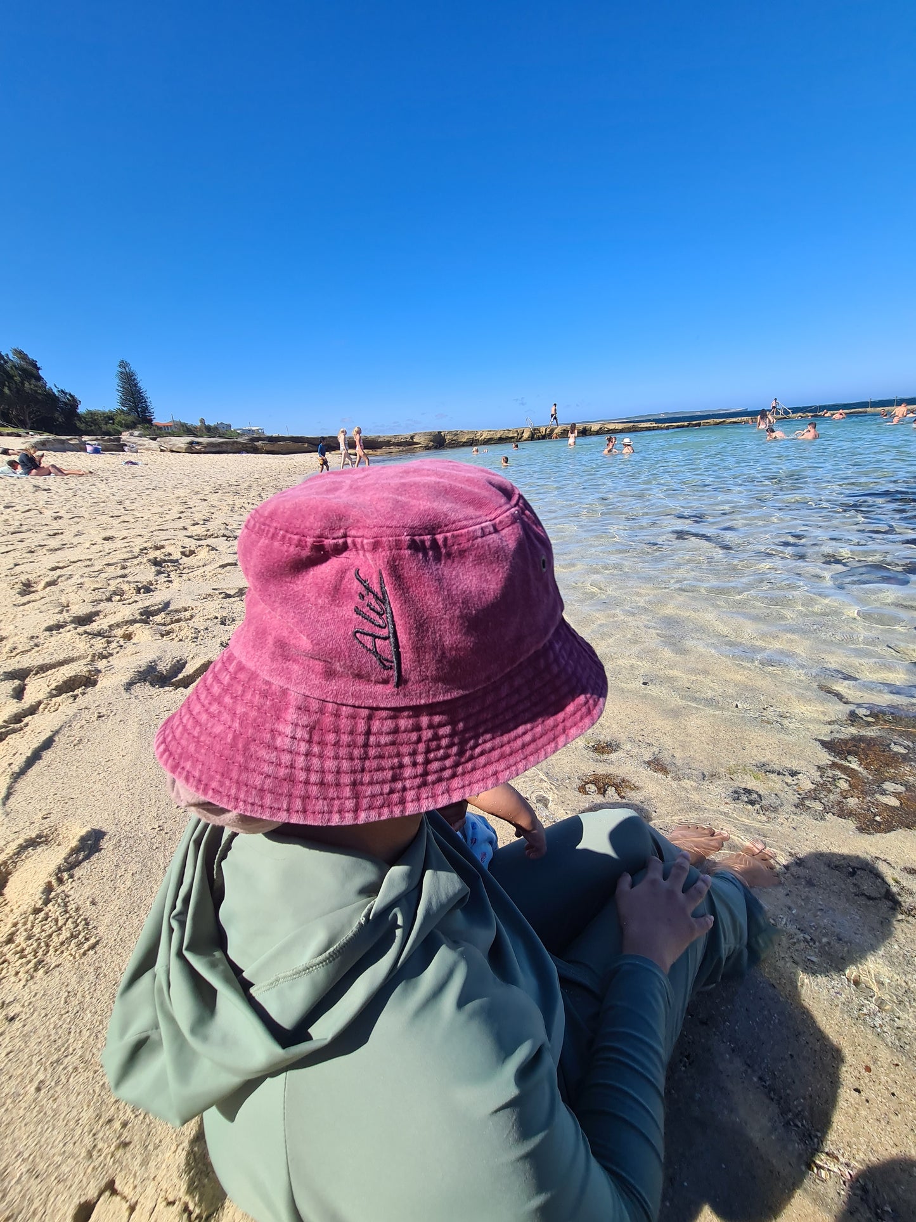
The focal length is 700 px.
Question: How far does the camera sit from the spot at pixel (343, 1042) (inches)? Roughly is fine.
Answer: Around 17 inches

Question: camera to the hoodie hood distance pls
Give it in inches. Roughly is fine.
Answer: Around 17 inches

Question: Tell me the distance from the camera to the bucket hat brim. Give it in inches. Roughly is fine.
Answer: Around 18 inches

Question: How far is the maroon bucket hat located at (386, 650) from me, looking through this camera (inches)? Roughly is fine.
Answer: Around 18 inches

